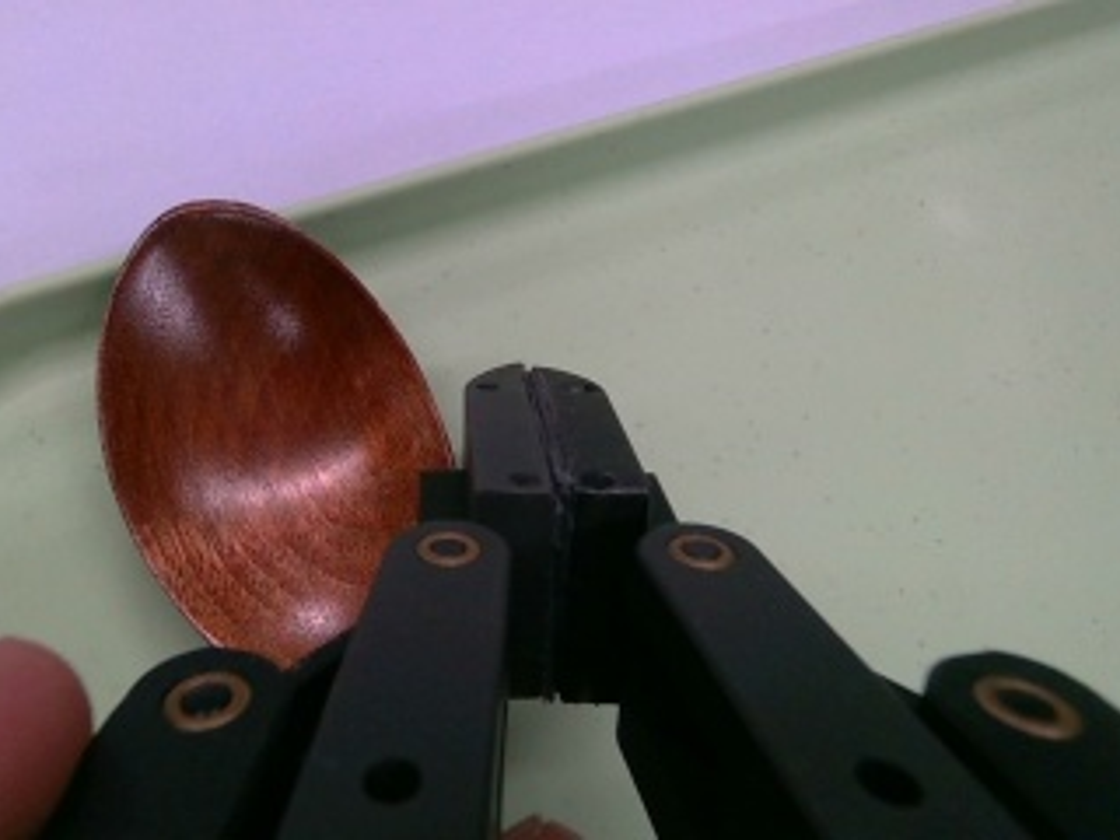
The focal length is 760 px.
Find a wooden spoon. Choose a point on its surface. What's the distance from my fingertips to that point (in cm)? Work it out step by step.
Where the fingertips would meet: pixel (519, 433), depth: about 11.2 cm
Wooden spoon: pixel (274, 435), depth: about 10.5 cm
Ahead = object depth - fingertip depth = 10.5 - 11.2 = -0.7 cm
Right of the fingertips: about -3.4 cm
Down from the fingertips: about 0.0 cm
Total distance = sqrt(ahead^2 + right^2 + down^2) = sqrt((-0.7)^2 + (-3.4)^2 + 0.0^2) = 3.5 cm
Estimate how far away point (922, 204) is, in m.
0.145
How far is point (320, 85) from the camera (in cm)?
14.7
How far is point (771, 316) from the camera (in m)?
0.131
